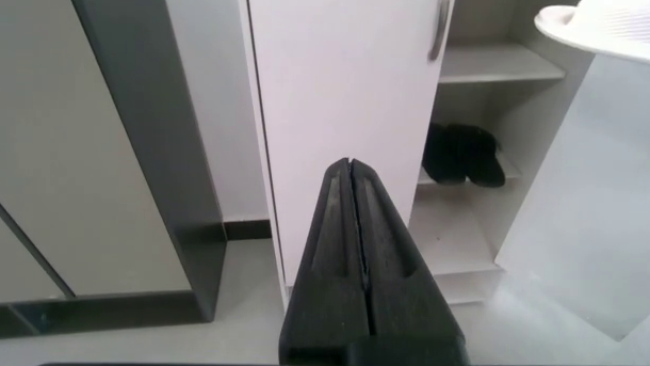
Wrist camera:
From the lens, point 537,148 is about 66.5 cm away.
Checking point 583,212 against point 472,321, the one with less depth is point 583,212.
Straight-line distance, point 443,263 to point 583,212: 30.4 cm.
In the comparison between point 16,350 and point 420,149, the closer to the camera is point 420,149.
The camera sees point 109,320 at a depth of 83.2 cm.
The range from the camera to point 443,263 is 83.3 cm.
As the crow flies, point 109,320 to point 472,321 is 88.3 cm.
